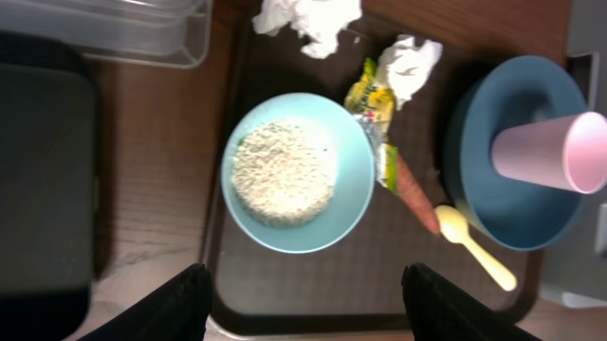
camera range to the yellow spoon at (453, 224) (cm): 32.7
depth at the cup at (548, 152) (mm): 284
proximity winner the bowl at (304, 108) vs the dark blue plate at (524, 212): bowl
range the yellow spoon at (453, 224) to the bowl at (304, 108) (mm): 208
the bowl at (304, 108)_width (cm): 11.8
